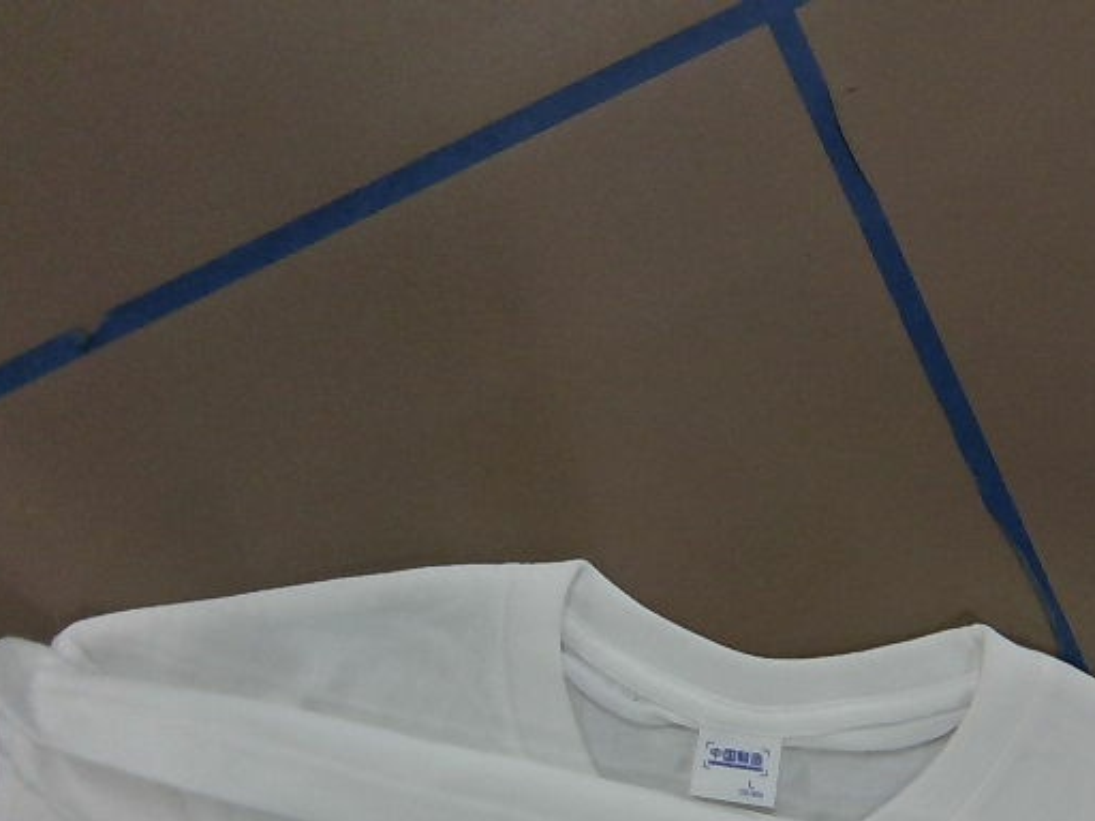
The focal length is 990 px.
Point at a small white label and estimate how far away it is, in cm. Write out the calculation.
Location: (732, 764)
Endpoints: (693, 762), (778, 774)
Span in pixels = √((778 - 693)² + (774 - 762)²) = 86 px
Physical span ≈ 3.1 cm
Depth = focal length · physical span / span in pixels = 990 · 3.1 / 86 = 35.7 cm
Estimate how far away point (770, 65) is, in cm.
34.0
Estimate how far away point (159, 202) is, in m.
0.335
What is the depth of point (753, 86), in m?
0.341
